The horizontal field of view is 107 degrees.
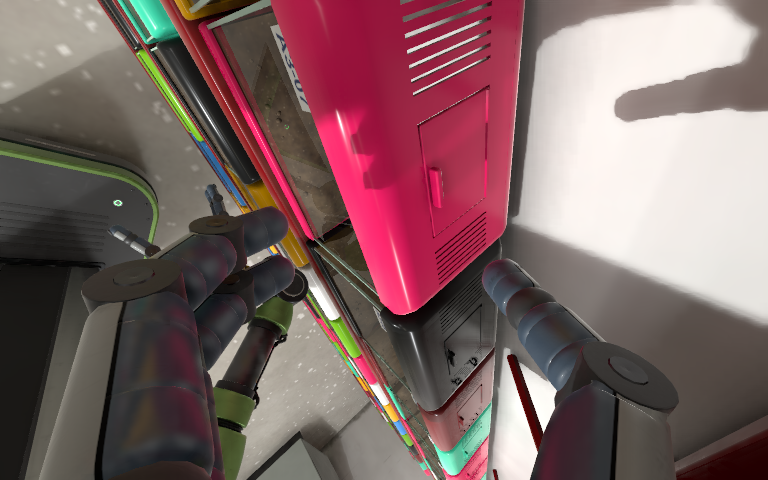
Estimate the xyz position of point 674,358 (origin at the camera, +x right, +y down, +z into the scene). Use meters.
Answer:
(0.253, 0.103, 0.249)

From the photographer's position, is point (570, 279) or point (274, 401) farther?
point (274, 401)

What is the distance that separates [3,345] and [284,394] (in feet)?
5.760

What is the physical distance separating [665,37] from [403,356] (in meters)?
0.293

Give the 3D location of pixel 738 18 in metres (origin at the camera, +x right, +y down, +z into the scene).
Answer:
(0.161, -0.101, 0.130)

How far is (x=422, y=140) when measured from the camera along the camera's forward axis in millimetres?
161

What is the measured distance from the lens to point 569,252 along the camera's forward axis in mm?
271

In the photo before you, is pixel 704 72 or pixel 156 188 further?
pixel 156 188

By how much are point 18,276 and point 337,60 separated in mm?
1117

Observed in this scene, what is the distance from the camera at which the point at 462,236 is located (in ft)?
0.774

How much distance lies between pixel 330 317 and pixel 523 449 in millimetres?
571

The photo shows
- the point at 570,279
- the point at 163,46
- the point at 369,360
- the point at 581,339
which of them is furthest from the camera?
the point at 369,360

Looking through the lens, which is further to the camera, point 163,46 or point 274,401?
point 274,401

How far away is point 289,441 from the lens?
2.315 m

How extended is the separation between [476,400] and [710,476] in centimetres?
28.0

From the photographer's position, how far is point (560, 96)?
20.3cm

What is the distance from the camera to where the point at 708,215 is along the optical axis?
0.177m

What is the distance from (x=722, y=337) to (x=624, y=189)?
13.2 centimetres

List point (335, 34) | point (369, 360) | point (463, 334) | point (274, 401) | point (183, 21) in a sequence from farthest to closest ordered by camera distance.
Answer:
1. point (274, 401)
2. point (369, 360)
3. point (463, 334)
4. point (183, 21)
5. point (335, 34)

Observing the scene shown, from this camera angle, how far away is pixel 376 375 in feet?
2.060

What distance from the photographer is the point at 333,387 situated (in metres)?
2.418

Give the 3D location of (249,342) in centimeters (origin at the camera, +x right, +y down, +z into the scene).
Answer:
(-22.1, 16.9, 47.0)

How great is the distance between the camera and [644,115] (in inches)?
6.85
